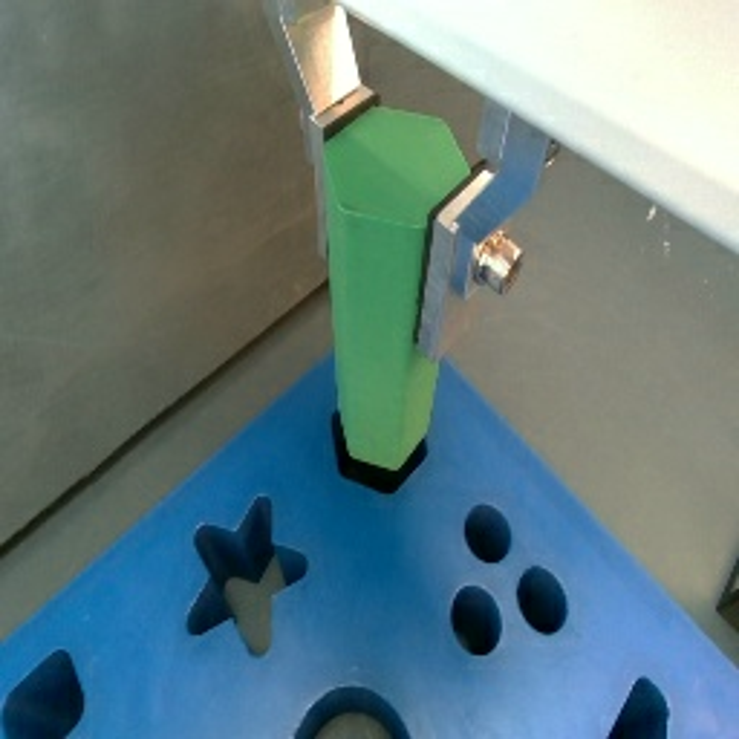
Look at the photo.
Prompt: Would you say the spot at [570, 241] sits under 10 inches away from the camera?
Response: No

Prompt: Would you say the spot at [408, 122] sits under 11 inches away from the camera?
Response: Yes

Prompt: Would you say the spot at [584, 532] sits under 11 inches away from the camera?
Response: Yes

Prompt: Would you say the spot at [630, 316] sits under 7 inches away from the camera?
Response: No

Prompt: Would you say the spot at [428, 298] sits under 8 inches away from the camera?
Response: Yes

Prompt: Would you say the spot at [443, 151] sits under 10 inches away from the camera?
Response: Yes

